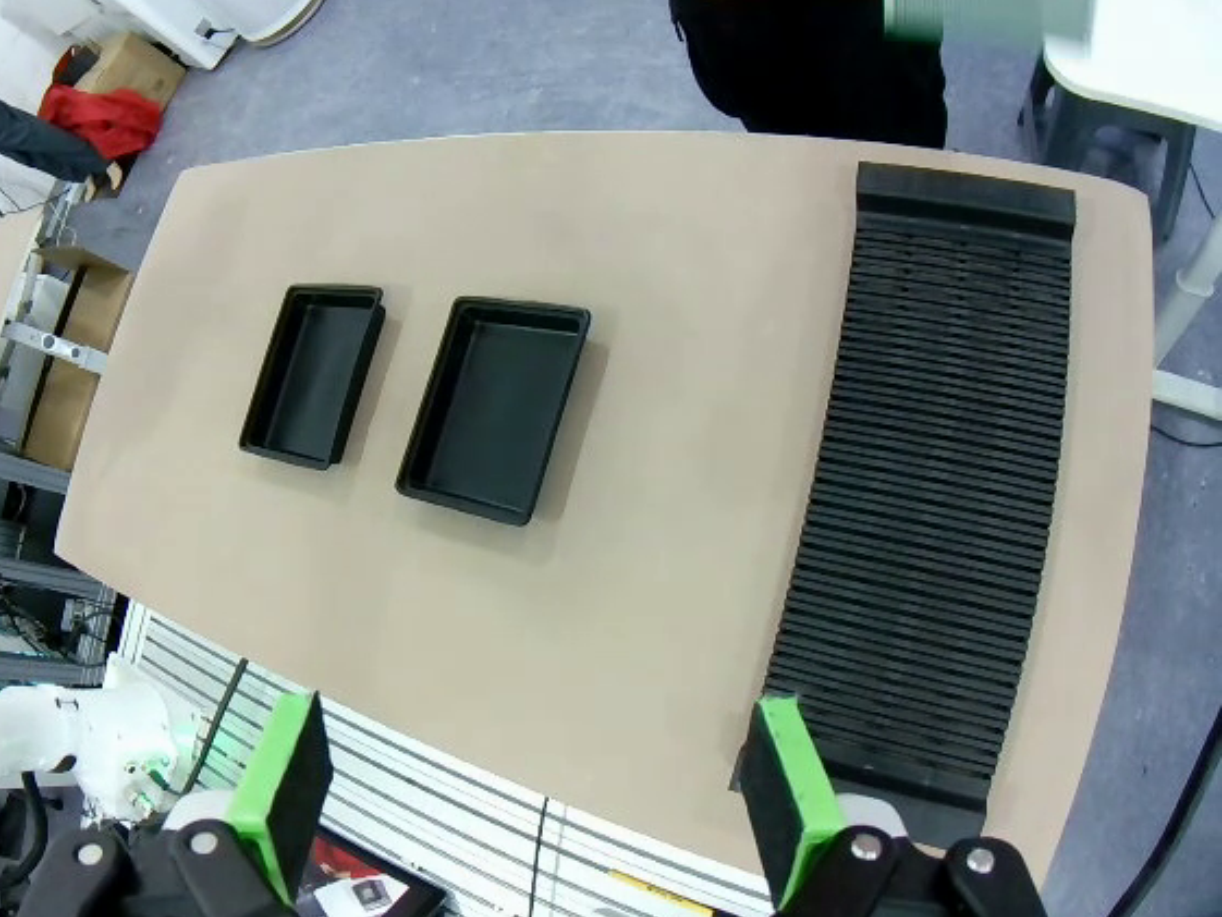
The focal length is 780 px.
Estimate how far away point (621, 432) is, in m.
0.635
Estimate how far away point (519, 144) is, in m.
0.746
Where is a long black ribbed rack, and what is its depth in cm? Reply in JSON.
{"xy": [929, 515], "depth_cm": 49.3}
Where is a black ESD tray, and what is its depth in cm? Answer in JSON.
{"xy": [319, 356], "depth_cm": 80.4}
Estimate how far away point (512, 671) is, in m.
0.634
